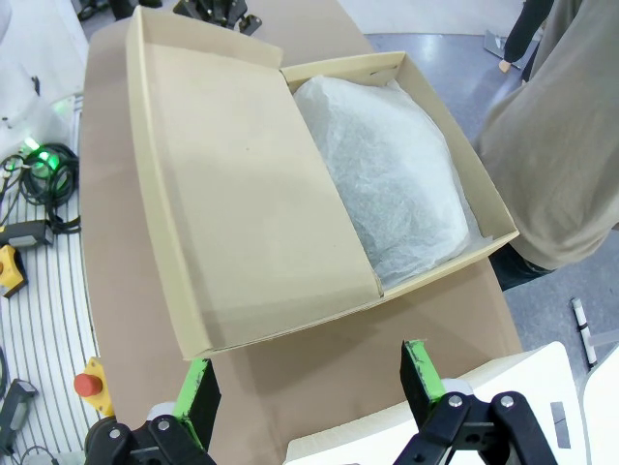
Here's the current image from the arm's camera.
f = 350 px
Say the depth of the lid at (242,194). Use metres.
0.304
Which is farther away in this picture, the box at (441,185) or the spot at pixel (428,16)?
spot at pixel (428,16)
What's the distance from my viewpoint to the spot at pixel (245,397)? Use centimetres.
40.8
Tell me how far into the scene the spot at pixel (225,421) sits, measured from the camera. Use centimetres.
39.5
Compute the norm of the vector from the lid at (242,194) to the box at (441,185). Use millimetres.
256
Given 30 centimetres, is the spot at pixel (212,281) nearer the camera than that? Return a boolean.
true
